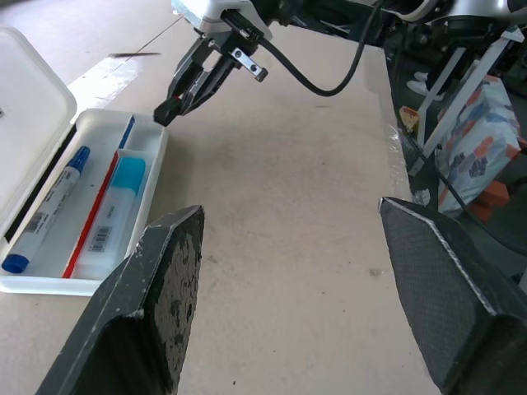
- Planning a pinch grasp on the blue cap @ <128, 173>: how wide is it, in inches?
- 1.0in.
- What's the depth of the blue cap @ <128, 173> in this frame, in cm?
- 27.7cm.
